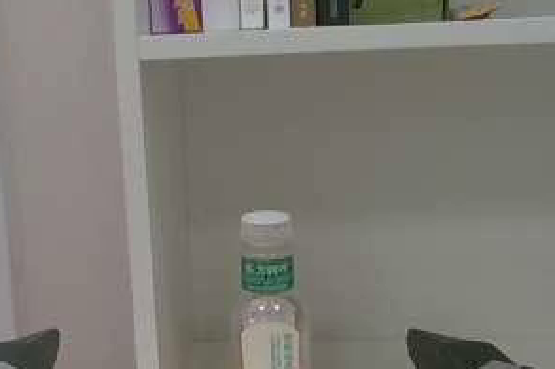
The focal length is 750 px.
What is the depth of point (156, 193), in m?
0.624
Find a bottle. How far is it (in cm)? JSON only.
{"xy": [271, 322], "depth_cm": 56.5}
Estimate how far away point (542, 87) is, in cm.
76.6
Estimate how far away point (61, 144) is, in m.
0.843
